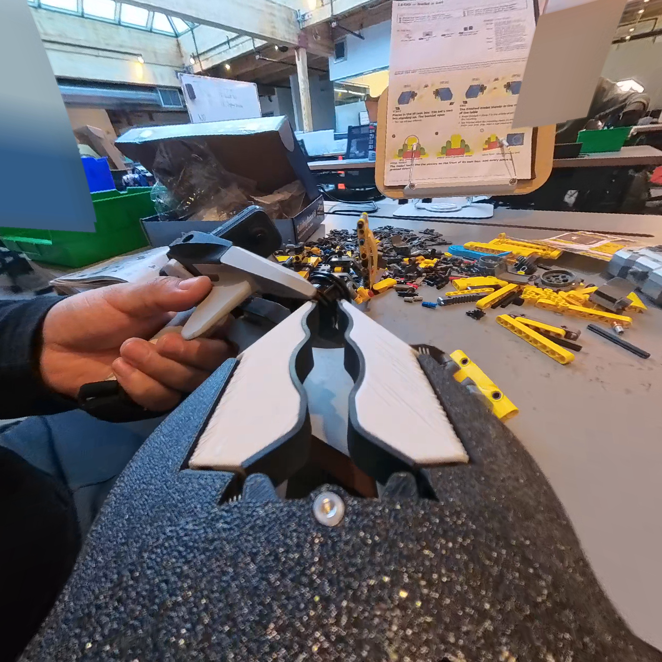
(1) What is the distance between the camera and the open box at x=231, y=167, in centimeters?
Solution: 57.5cm
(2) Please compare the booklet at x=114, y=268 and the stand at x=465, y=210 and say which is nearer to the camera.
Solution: The booklet
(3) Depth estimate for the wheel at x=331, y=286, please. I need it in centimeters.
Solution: 14.7cm
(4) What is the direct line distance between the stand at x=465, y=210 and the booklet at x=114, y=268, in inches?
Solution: 29.1in
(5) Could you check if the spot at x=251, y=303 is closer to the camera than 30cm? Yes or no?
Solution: Yes
